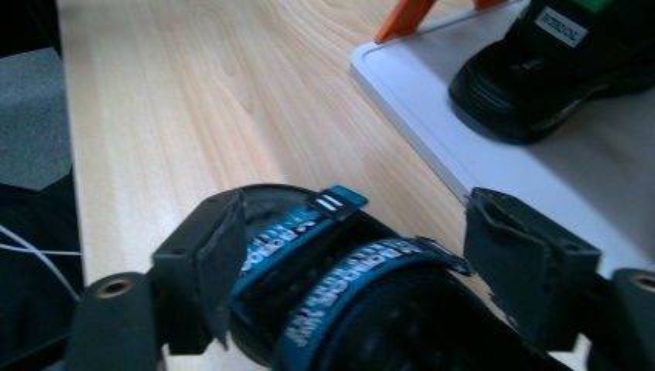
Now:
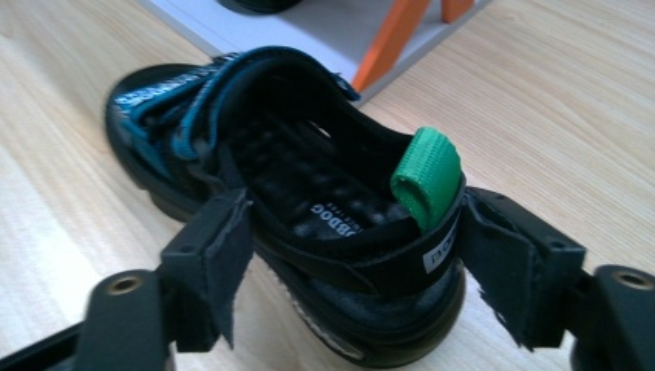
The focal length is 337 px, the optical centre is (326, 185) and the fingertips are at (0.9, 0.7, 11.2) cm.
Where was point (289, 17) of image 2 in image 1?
[540, 152]
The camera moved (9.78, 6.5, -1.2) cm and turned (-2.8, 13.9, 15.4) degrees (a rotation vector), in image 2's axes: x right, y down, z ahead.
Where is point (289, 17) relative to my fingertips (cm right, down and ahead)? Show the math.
Match in image 1: (540, 152)
Lens distortion: small
With the camera's turn undone = (540, 152) rotated by (2.8, -13.9, -15.4) degrees = (425, 100)
Shift in x = 425 - 289 = 136 px
Pixels from centre = 425 - 326 = 99 px
Depth = (focal length × move right - pixels from centre × move ahead) / shift = (337 × 9.78 - 99 × (-1.2)) / 136 = (3295.86 - (-118.8)) / 136 = 3414.66 / 136 = 25.1 cm
Right of the camera = (x - centre x) × depth / focal length = (289 - 326) × 25.1 / 337 = -2.8 cm
Down from the camera = (y - centre y) × depth / focal length = (17 - 185) × 25.1 / 337 = -12.5 cm
Offset = (right, down, depth) - fingertips = (-2.8, -12.5, 25.1) - (0.9, 0.7, 11.2) = (-3.7, -13.2, 13.9) cm
Is that point where the fingertips would close? no
